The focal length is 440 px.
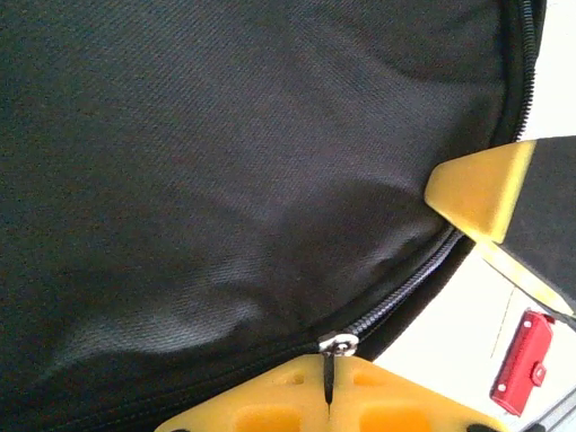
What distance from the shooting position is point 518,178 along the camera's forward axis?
0.133 m

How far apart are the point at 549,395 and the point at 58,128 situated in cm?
62.5

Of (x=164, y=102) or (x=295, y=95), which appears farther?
(x=295, y=95)

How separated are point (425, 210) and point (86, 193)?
0.381 ft

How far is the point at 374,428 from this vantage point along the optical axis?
70 mm

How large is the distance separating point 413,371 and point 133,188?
11.99 inches

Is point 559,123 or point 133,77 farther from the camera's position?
point 559,123

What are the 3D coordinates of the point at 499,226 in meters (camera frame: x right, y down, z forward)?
(0.066, 0.003, 0.132)

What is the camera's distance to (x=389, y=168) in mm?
169

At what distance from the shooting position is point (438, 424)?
6.4cm

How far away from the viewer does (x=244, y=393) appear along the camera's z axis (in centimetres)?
7.5

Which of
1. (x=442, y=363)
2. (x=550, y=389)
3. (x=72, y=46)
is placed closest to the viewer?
(x=72, y=46)

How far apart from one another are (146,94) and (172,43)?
1.9 cm

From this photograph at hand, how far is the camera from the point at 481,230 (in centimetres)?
13.6

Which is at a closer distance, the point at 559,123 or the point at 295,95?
the point at 295,95

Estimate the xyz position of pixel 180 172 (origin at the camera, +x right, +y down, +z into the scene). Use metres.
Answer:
(-0.034, -0.014, 0.143)

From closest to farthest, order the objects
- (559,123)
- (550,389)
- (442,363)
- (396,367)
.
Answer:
(396,367) < (442,363) < (559,123) < (550,389)

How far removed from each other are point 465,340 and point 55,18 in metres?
0.399

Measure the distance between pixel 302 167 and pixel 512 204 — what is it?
0.074 m

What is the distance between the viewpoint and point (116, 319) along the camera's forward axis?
120mm

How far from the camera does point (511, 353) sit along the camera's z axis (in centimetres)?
44.9

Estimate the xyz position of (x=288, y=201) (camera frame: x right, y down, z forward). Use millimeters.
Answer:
(0, -5, 162)

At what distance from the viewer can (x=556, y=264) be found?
0.123m
